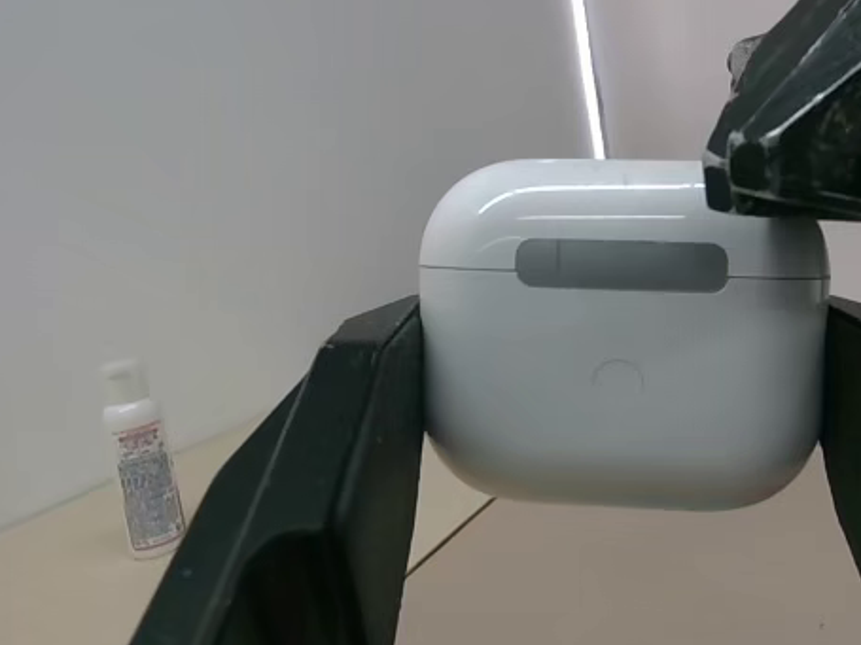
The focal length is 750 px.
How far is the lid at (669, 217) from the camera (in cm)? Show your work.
Physical span ~ 4.4 cm
Endpoints: (435, 211), (813, 222)
Apparent span = sqrt((813 - 435)**2 + (222 - 211)**2) = 378 px
Depth = focal length * physical span / apparent span = 750 * 4.4 / 378 = 8.7 cm
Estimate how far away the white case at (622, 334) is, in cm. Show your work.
Physical span ~ 4.7 cm
Endpoints: (424, 334), (822, 334)
Apparent span = 822 - 424 = 398 px
Depth = focal length * physical span / apparent span = 750 * 4.7 / 398 = 8.9 cm
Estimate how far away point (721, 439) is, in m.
0.086
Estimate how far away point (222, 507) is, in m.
0.063
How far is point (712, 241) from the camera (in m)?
0.084
